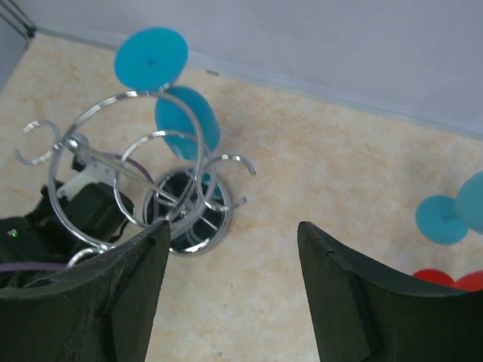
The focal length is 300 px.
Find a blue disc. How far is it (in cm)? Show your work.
Pixel: (152, 59)
Opposite edges: (116, 75), (186, 43)
Span in the image = √((186 − 116)² + (75 − 43)²) = 77 px
True span ≈ 7.4 cm
Distance from the camera = focal length × true span / span in the image = 300 × 7.4 / 77 = 28.8 cm
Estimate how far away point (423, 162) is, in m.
0.466
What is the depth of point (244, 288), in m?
0.446
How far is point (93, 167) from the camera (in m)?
0.424
